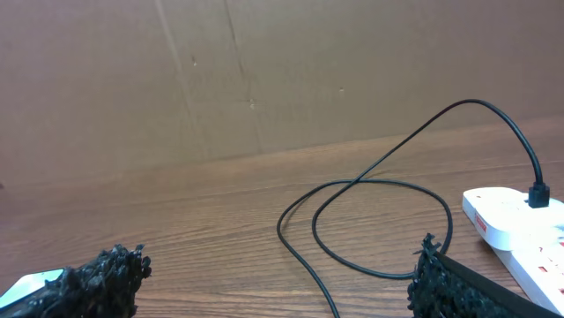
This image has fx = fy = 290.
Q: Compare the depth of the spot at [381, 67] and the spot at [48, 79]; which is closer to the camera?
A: The spot at [381, 67].
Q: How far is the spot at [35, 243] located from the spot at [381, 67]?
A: About 28.3 inches.
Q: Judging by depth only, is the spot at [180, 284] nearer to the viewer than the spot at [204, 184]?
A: Yes.
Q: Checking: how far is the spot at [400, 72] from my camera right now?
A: About 21.4 inches.
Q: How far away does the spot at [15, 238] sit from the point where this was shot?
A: About 21.9 inches.
